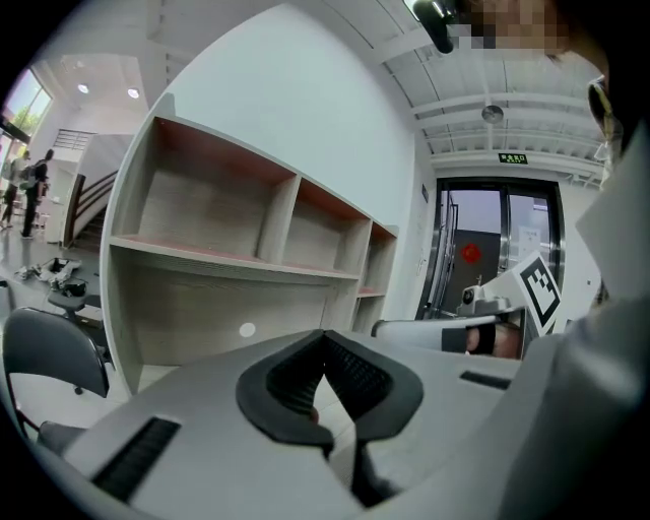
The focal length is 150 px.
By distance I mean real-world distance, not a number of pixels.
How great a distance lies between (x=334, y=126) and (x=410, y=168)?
917mm

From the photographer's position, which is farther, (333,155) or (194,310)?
(333,155)

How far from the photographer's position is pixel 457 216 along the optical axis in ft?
6.731

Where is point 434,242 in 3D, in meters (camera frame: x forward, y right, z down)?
(2.016, 1.668, -0.249)

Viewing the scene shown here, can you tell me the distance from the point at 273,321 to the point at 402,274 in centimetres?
115.0

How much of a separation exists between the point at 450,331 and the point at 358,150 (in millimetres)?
791

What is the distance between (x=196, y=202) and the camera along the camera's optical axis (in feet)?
0.952

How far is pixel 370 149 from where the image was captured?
0.694 metres

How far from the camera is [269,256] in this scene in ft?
1.102

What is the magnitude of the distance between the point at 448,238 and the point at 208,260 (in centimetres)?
294.4

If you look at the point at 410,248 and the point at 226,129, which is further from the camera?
the point at 410,248

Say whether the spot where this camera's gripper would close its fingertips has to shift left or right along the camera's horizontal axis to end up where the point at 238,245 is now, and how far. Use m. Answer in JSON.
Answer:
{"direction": "left", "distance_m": 0.236}

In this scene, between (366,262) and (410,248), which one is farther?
(410,248)

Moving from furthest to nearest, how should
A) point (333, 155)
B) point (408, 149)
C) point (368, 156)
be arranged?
1. point (408, 149)
2. point (368, 156)
3. point (333, 155)

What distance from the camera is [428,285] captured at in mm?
2107

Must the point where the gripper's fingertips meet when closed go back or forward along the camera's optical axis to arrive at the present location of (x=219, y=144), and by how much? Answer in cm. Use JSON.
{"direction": "forward", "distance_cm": 10.6}

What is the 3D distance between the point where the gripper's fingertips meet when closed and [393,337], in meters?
0.050

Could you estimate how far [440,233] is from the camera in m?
2.045

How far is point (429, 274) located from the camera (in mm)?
2054

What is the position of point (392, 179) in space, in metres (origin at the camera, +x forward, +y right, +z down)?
(0.888, 0.450, -0.522)

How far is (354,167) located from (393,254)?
1.469 ft

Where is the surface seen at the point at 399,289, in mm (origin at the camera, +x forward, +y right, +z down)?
(1249, 666, 276)

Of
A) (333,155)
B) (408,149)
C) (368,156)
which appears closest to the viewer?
(333,155)

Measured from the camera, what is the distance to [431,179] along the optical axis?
66.20 inches

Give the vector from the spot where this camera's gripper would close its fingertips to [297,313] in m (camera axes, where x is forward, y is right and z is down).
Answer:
(0.427, -0.106, 0.147)

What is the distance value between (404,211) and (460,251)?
2.114m

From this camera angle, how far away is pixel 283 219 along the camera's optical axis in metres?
0.316
